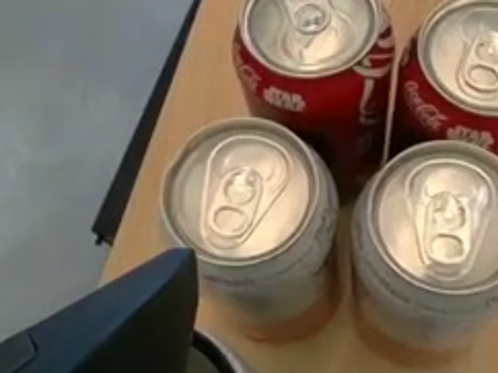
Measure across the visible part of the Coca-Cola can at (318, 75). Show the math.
Actual size: about 6.0 cm
Edges: (234, 66), (390, 84)
Apparent size = sqrt((390 - 234)^2 + (84 - 66)^2) = 157 px
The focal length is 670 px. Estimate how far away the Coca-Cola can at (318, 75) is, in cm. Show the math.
Depth = focal length * actual size / apparent size = 670 * 6.0 / 157 = 25.6 cm
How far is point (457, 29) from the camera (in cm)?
24.8
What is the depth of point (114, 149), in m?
1.388
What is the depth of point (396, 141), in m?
0.283
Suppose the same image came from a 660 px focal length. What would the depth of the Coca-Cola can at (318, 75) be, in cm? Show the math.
Depth = focal length * actual size / apparent size = 660 * 6.0 / 157 = 25.2 cm
